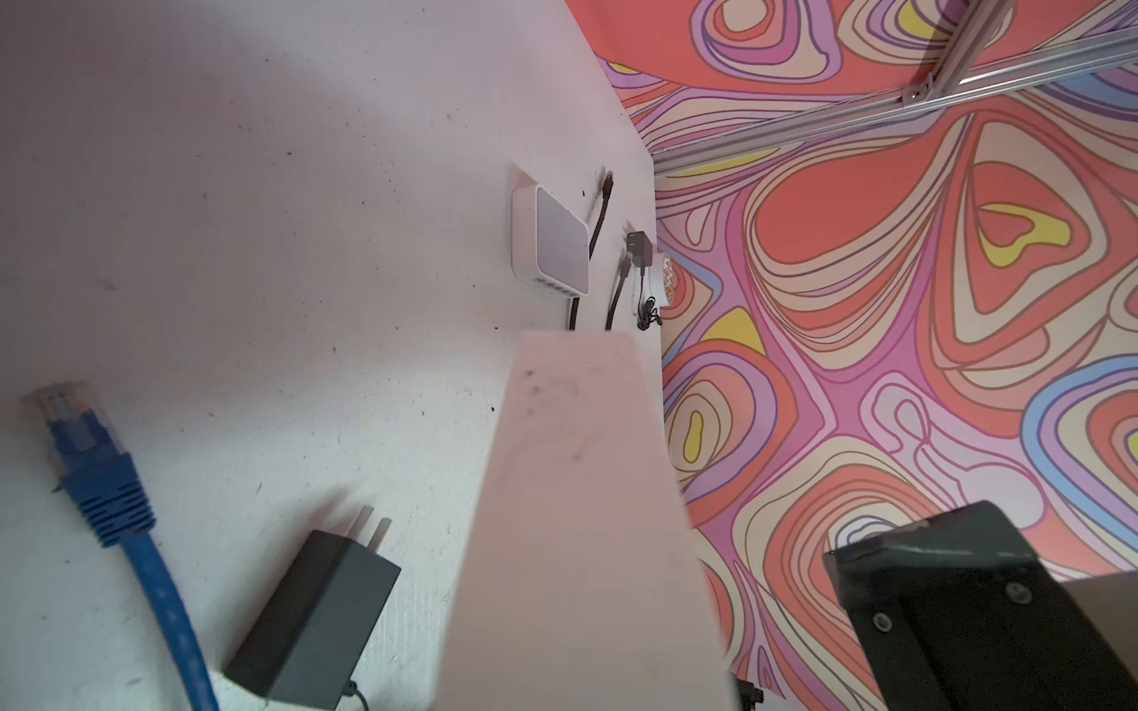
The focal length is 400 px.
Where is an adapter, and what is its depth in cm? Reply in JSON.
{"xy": [294, 660], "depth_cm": 14.0}
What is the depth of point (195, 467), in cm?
13.7
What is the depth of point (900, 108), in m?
0.645
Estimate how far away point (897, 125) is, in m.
0.662
